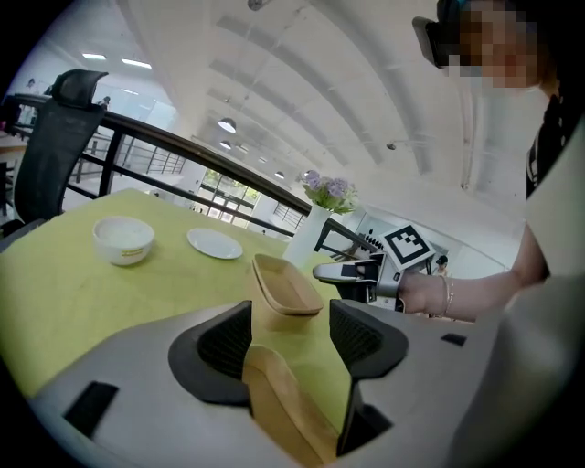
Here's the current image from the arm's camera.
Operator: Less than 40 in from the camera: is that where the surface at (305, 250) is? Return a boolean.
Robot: true
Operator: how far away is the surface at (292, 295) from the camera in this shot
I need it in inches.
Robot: about 11.3 in
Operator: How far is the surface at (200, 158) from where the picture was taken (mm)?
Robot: about 518 mm
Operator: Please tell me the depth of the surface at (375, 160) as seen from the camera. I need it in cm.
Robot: about 372.4 cm
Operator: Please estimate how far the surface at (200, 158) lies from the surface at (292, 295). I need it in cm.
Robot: about 67.9 cm
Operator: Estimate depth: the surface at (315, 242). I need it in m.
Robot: about 0.510 m
